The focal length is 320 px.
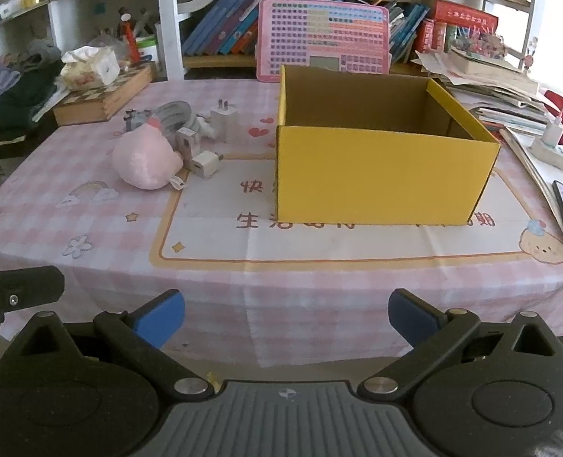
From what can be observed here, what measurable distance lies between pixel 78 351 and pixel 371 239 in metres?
0.31

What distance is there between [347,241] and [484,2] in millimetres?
1021

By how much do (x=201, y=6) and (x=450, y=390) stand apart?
2.750ft

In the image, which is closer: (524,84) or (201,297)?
(201,297)

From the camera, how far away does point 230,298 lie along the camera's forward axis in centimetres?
30.7

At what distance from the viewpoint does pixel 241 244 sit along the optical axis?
33.3 cm

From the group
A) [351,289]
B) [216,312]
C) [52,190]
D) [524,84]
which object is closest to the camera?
[351,289]

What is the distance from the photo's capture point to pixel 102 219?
35.6cm

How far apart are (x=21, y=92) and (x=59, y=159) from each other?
12.16 inches

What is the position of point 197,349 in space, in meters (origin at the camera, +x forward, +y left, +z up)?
(0.396, 0.110, -0.160)

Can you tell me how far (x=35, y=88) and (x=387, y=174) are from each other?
774mm

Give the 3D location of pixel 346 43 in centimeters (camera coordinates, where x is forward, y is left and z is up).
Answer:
(65.9, -15.2, 43.2)

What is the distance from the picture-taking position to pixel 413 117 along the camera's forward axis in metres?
0.47

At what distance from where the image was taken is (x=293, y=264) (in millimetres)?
315

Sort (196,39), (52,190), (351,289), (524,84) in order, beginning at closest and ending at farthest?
(351,289), (52,190), (524,84), (196,39)

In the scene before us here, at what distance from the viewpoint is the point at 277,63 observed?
0.68m

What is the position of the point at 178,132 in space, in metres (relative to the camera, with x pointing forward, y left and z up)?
(0.399, 0.135, 0.125)

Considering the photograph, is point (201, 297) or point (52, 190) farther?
point (52, 190)

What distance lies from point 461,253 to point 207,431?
35.5 cm

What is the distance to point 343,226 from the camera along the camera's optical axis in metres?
0.35

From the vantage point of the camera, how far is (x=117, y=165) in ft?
1.22

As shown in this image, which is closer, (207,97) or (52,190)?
(52,190)

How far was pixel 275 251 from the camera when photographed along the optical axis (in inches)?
12.89
